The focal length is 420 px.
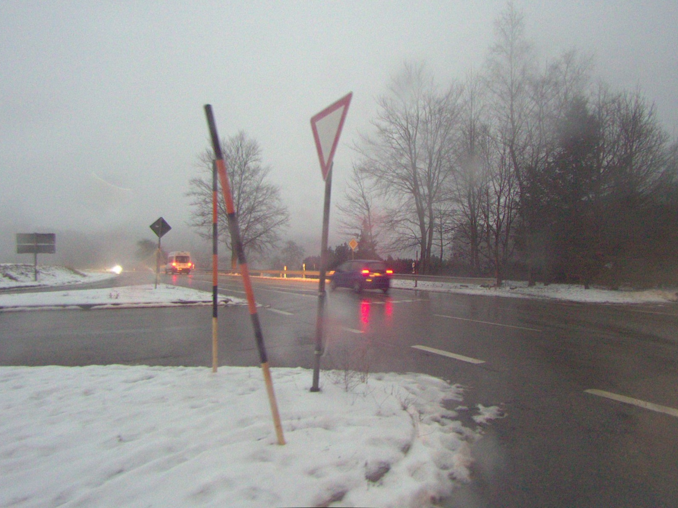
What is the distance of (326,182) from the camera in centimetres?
410

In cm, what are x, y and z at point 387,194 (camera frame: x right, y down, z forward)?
(396, -468, 3443)

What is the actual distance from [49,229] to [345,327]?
27.7m

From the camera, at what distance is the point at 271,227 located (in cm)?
4960

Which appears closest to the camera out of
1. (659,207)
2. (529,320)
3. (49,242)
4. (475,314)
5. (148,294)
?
(529,320)

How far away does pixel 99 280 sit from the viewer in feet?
45.3

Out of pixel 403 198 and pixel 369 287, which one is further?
pixel 403 198

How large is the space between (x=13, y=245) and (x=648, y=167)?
130 ft

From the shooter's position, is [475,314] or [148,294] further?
[148,294]

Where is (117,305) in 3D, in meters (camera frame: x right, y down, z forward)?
(-6.04, 1.36, 11.21)

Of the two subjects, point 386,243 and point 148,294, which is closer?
point 148,294

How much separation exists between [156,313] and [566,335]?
353 inches

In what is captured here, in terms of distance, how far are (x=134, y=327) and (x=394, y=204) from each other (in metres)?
29.1

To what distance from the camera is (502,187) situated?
21.9m

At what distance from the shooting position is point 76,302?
1073 cm

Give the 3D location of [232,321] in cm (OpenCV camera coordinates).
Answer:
(-231, 142, 901)

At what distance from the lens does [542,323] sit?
982 cm

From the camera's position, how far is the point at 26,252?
22.7 metres

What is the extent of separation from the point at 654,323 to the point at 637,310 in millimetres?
2728

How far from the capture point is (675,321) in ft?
33.2

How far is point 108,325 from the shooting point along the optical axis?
26.4 feet

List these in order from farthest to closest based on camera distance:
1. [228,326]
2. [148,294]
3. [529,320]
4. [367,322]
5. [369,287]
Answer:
[369,287] → [148,294] → [529,320] → [367,322] → [228,326]

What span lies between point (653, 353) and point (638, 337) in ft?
5.60
